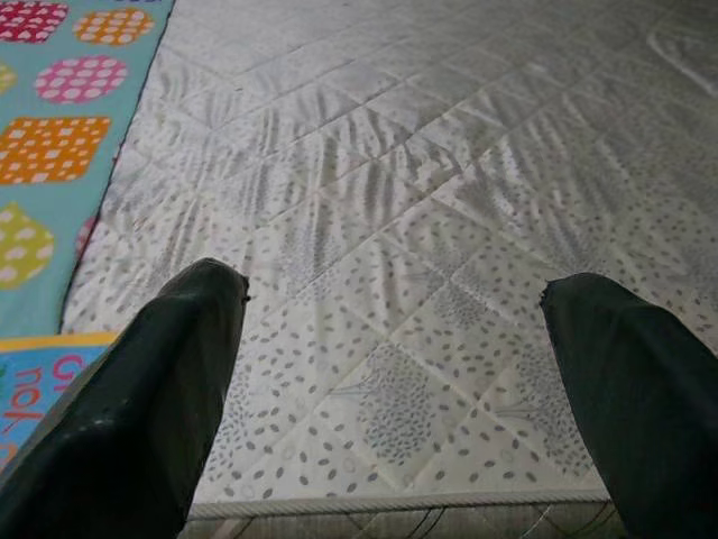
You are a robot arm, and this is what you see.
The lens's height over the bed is 15.0 inches.
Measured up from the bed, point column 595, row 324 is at 12.4 inches.
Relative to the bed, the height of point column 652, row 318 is 12.7 inches.
